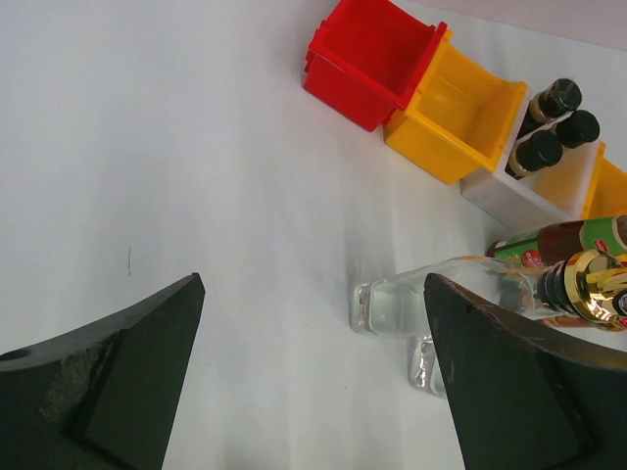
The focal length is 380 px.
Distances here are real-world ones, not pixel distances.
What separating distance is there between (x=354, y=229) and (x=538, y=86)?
40.5 cm

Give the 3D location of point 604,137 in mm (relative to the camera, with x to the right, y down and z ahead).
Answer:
(461, -161, 605)

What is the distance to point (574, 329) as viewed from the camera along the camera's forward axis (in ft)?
1.62

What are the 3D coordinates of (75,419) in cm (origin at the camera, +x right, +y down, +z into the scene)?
(-4.6, 3.5, 7.3)

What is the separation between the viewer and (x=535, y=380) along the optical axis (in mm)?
73

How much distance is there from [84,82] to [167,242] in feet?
0.62

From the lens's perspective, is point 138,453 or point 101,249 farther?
point 101,249

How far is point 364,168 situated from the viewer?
46.2 cm

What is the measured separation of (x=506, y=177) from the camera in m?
0.42

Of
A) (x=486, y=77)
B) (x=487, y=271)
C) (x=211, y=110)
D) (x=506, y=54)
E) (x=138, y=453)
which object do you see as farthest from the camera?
(x=506, y=54)

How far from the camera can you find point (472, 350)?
0.10m

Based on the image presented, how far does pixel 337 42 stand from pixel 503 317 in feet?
1.57

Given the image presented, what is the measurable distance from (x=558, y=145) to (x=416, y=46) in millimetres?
216

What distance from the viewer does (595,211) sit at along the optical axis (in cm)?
55.8

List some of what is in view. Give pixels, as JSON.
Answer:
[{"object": "nearby glass bottle", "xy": [393, 304]}]

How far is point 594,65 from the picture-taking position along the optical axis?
0.64 metres

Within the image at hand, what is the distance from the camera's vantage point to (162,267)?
1.211 ft

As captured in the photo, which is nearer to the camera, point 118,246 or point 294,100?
point 118,246
